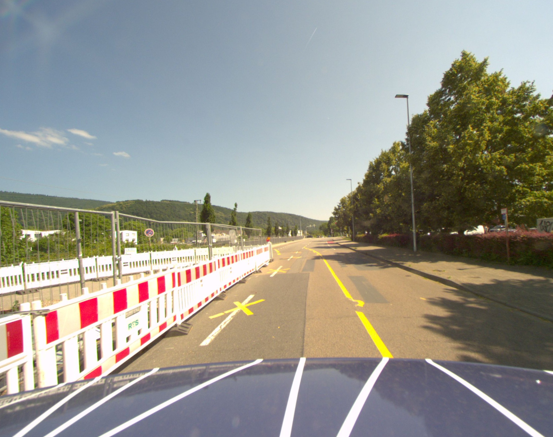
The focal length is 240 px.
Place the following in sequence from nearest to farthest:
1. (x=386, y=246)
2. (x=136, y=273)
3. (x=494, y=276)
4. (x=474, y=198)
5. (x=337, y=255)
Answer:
(x=494, y=276) < (x=474, y=198) < (x=136, y=273) < (x=337, y=255) < (x=386, y=246)

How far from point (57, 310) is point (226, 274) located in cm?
414

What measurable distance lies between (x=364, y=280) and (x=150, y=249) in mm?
16118

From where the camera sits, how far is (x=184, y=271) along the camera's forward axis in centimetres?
1367

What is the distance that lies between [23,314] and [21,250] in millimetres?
11917

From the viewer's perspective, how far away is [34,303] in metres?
8.67

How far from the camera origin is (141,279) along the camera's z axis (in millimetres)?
11856

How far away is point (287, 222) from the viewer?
73359 millimetres

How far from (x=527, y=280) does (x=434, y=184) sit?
7151 mm

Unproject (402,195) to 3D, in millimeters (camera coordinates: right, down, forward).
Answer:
(9367, -1688, 17343)

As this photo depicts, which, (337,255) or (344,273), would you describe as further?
(337,255)

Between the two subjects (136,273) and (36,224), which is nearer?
(36,224)

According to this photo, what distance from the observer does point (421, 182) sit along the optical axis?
496 inches

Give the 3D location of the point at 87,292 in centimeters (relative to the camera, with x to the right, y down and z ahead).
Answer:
(-700, 280, 986)

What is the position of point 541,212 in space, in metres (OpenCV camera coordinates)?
(12.43, -0.27, 10.17)

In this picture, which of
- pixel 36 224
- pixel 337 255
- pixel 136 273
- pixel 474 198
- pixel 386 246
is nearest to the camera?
pixel 36 224

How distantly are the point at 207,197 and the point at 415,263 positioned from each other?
1989cm

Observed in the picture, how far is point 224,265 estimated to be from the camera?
22.9 ft

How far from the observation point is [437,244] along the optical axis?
12591 mm

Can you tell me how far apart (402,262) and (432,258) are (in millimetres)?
1966

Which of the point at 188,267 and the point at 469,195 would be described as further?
the point at 188,267

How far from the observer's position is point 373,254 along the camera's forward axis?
16.2 m

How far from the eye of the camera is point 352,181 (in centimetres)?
3957
